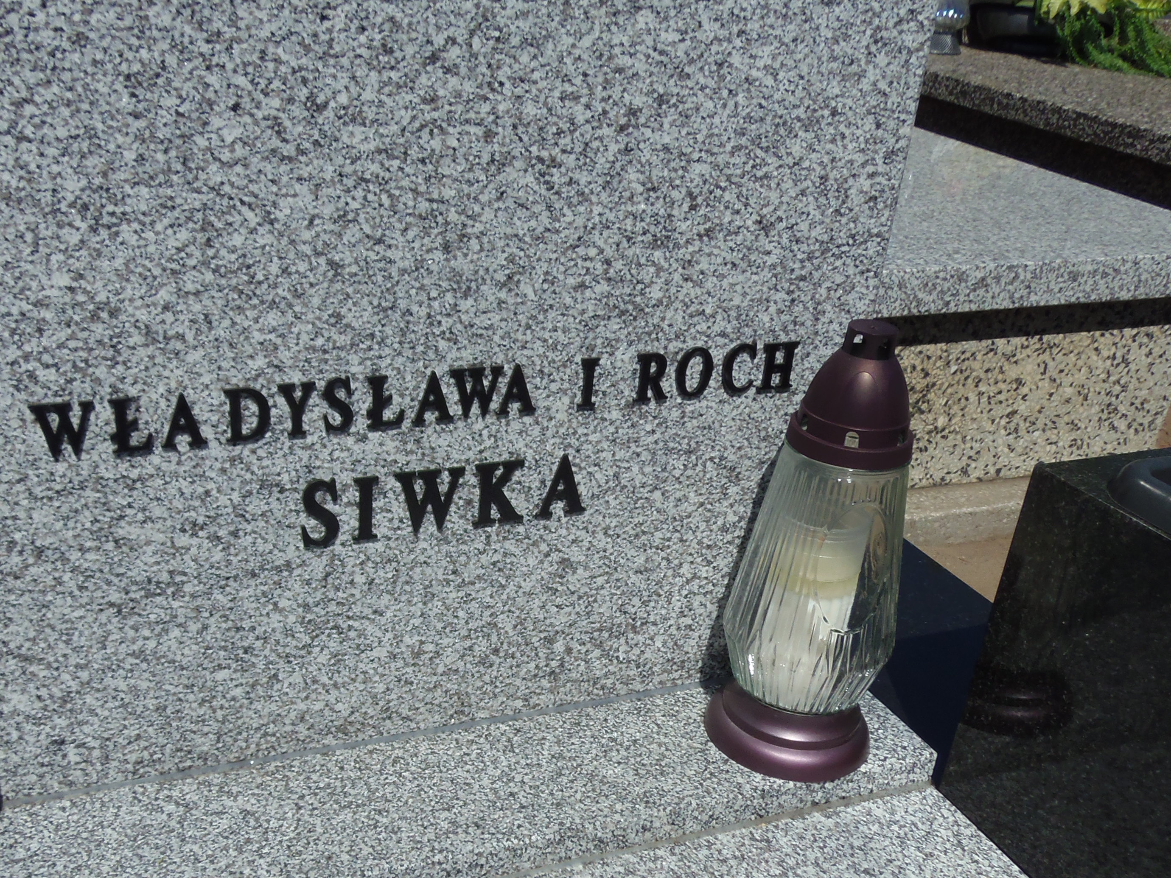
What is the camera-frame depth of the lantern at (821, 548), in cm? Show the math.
Edge pixels: (885, 321), (770, 775)
Real size across the line of sight ≈ 32.2 cm
Size in pixels = √((885 − 770)² + (775 − 321)²) = 468 px
Focal length ≈ 1260 px
Depth = focal length × real size / size in pixels = 1260 × 32.2 / 468 = 86.7 cm
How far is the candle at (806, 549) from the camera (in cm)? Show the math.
Edge pixels: (864, 319), (780, 779)
Real size across the line of sight ≈ 32.1 cm
Size in pixels = √((864 − 780)² + (779 − 319)²) = 468 px
Depth = focal length × real size / size in pixels = 1260 × 32.1 / 468 = 86.4 cm
